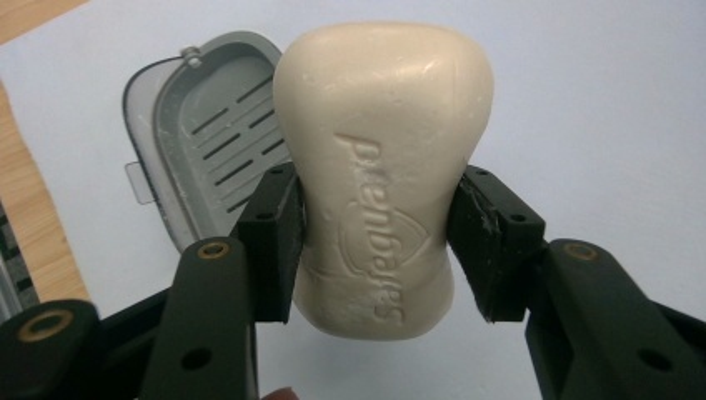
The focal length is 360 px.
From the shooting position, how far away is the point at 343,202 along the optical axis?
9.1 centimetres

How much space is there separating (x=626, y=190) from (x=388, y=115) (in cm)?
20.6

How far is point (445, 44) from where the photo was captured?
0.083 meters

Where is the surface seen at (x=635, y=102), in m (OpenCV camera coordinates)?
(0.179, -0.061, 0.225)

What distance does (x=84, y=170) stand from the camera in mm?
219

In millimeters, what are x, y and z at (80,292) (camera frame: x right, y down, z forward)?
(-167, 58, 220)

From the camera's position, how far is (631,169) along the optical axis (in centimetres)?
21.7

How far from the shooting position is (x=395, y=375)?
0.638 ft

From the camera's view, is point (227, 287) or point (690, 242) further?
point (690, 242)

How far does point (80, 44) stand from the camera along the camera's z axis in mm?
234

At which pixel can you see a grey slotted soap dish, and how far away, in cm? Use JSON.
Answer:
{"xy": [203, 150], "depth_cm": 19.2}

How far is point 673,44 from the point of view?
0.233 metres

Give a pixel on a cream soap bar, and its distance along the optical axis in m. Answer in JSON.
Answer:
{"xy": [383, 167], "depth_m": 0.087}

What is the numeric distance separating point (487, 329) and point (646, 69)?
0.196m

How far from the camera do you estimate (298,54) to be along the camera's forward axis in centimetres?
8.4

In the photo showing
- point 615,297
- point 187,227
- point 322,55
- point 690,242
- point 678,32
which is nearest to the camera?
point 615,297

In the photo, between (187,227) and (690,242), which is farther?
(690,242)

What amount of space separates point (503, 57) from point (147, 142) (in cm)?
21.7

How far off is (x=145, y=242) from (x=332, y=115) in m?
0.178
